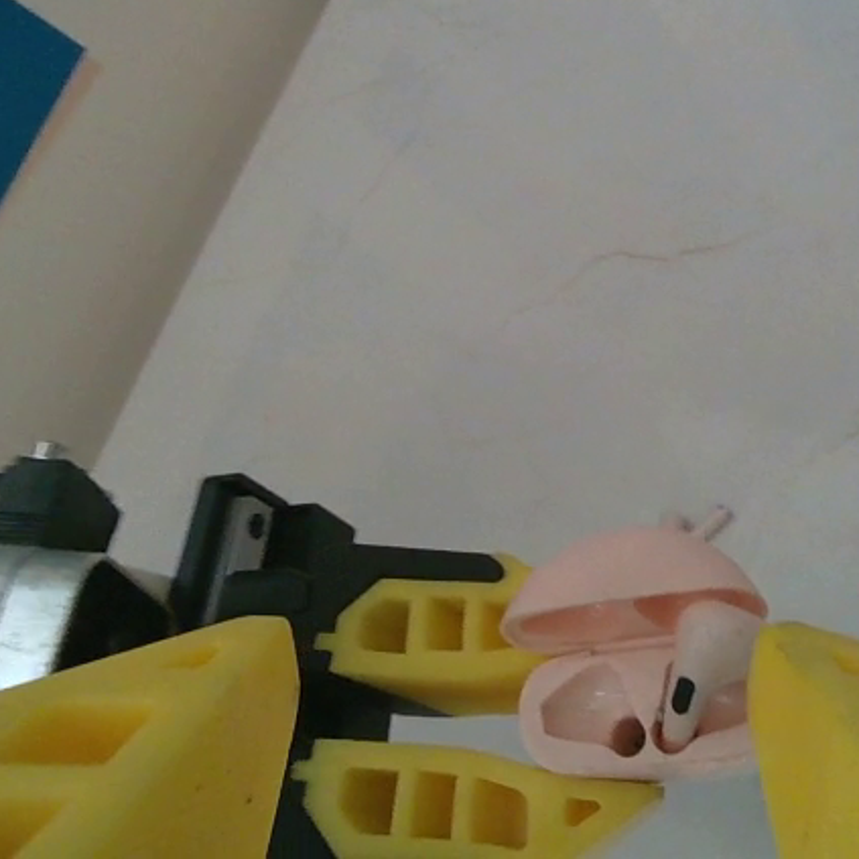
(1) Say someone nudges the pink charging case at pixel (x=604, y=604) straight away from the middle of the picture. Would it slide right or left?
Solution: right
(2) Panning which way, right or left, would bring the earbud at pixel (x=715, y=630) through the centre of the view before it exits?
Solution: right
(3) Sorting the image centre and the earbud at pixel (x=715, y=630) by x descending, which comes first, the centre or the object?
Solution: the object
